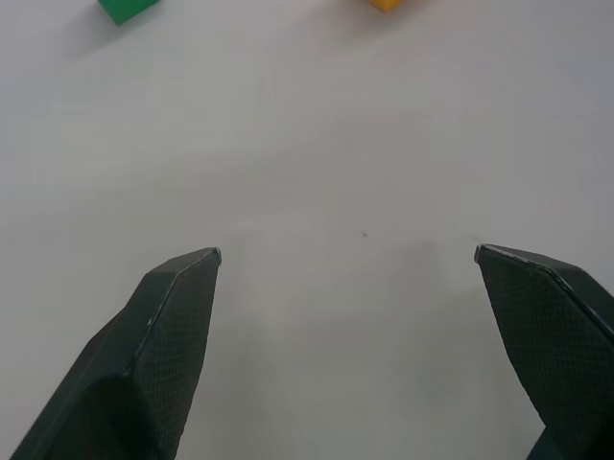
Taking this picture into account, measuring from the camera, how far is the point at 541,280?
0.240ft

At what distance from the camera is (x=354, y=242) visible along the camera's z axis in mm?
119

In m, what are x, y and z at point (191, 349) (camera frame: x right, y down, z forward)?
(-0.023, 0.024, 0.076)

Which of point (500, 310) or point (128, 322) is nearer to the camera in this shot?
point (128, 322)

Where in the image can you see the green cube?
(126, 9)

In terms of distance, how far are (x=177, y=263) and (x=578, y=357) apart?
78 mm

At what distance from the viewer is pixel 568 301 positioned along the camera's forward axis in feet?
0.217

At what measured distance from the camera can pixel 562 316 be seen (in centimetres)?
6.7

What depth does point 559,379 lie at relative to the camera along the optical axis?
0.067 meters

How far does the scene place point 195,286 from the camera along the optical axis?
0.081 metres

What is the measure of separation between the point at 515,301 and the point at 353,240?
5.0 cm

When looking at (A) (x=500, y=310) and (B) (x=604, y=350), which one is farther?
(A) (x=500, y=310)

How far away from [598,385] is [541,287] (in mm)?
19

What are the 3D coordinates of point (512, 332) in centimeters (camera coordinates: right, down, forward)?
(4.5, 2.2, 8.2)

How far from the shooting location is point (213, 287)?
0.310 ft

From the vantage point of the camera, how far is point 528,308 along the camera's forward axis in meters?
0.077
